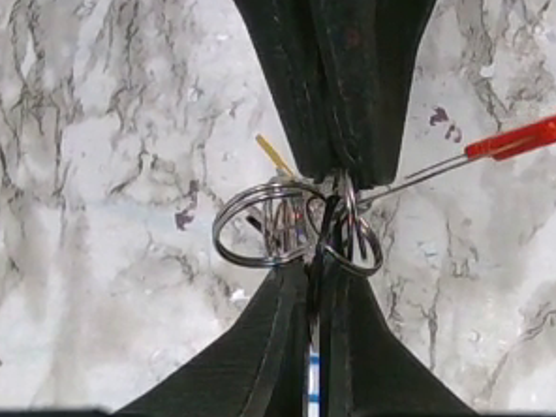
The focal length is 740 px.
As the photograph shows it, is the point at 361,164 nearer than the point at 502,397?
Yes

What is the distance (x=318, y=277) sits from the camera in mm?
138

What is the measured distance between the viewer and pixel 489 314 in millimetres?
359

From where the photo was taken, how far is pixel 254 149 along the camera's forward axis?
1.204ft

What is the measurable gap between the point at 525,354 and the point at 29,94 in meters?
0.277

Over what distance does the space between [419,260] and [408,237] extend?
0.013 metres

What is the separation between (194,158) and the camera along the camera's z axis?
0.369 m

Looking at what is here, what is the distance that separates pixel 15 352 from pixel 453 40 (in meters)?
0.265

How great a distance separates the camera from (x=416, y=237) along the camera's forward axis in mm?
362

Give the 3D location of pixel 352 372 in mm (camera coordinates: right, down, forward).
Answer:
(9, 20, 92)

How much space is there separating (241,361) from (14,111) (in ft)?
1.023

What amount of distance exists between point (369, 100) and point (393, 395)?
0.195 ft

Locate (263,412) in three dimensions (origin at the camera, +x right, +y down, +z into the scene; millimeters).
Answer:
(-1, 22, 80)

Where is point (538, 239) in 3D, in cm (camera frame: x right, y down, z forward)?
(13.0, 1.6, 35.8)

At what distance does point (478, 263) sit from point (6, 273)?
23.2 centimetres

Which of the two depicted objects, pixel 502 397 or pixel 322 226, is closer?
pixel 322 226

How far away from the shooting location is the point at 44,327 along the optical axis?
0.374 metres

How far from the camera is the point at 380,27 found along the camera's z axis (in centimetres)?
13.5

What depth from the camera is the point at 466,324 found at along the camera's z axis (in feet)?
1.180

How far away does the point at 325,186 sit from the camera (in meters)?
0.147

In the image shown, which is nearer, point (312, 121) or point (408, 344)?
point (312, 121)
